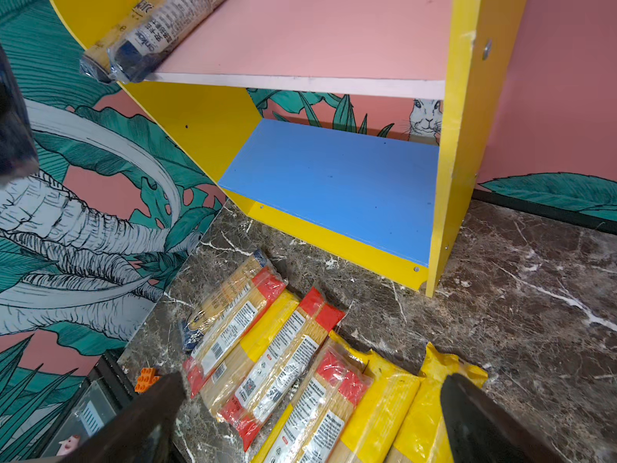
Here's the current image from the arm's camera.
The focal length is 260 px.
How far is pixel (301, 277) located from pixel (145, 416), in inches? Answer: Straight line: 20.7 inches.
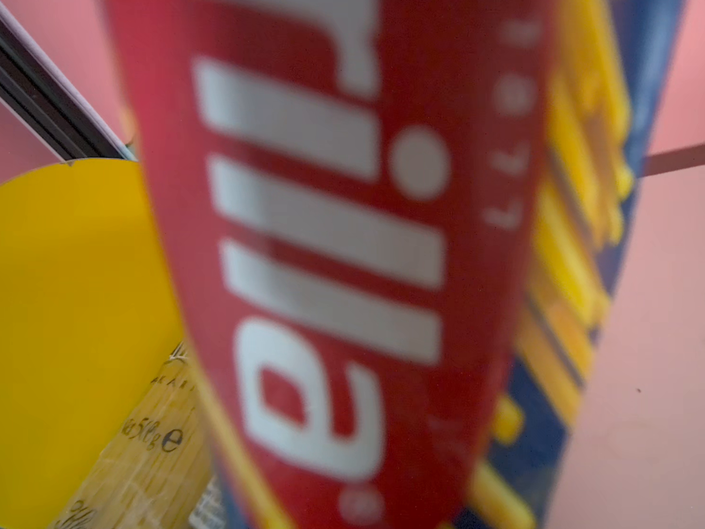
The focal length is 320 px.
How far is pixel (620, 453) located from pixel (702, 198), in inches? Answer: Straight line: 5.4 inches.
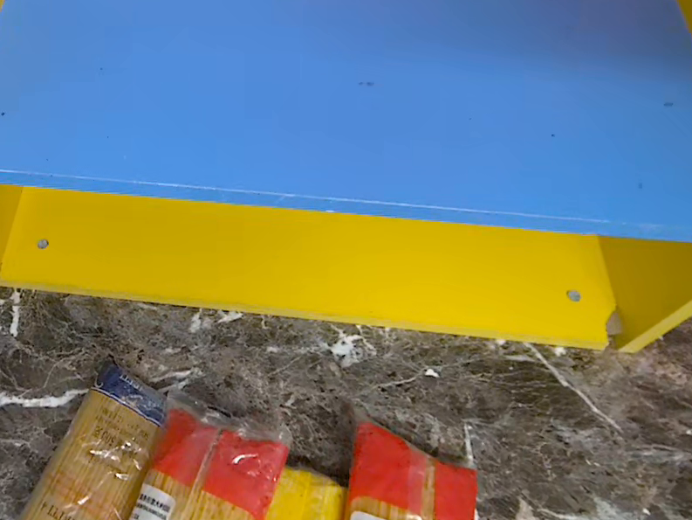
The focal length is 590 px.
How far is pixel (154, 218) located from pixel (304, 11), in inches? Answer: Straight line: 7.5 inches.
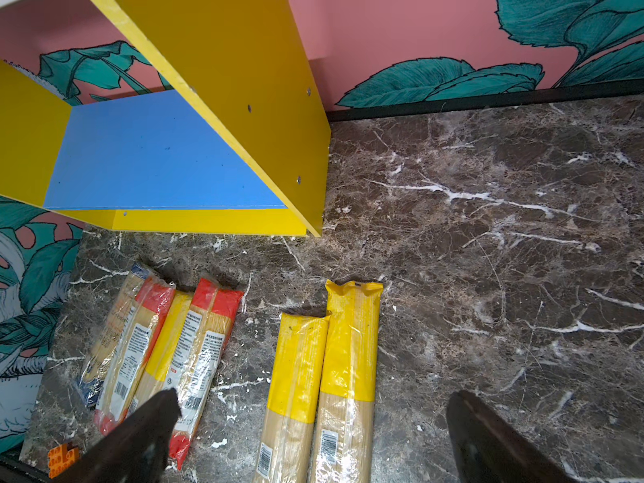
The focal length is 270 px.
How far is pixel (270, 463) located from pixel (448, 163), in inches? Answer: Straight line: 20.6 inches.
